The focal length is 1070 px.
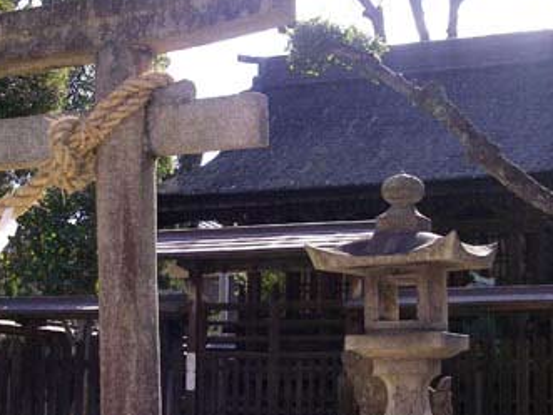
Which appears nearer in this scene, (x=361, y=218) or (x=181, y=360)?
(x=181, y=360)

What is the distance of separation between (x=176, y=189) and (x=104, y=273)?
11.2 metres

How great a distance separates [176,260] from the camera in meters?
11.9

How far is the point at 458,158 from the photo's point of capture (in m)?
15.7

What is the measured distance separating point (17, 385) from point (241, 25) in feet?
26.6

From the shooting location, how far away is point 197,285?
11.9 meters

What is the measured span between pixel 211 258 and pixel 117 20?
230 inches

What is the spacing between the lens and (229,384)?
11.9 m

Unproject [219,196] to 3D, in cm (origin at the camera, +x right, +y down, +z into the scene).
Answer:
(-88, -17, 1645)

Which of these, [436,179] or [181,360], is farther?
[436,179]

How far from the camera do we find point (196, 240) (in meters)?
12.2

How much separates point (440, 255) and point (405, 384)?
87 cm

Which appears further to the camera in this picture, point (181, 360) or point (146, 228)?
point (181, 360)

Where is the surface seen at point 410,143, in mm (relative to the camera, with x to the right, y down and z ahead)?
(2081, -1000, 16919)

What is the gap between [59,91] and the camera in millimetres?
16578

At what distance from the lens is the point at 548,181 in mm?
14794

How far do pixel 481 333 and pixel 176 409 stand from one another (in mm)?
3549

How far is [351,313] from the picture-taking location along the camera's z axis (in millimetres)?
11703

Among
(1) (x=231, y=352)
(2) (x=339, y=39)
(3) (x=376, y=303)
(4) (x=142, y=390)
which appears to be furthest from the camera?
(1) (x=231, y=352)

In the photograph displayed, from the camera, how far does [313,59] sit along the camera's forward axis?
977 cm

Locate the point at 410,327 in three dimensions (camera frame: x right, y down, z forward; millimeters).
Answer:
(876, 785, 7053)

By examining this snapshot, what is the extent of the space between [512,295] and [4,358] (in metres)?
5.98

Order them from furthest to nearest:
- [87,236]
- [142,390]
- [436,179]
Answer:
[87,236] > [436,179] > [142,390]
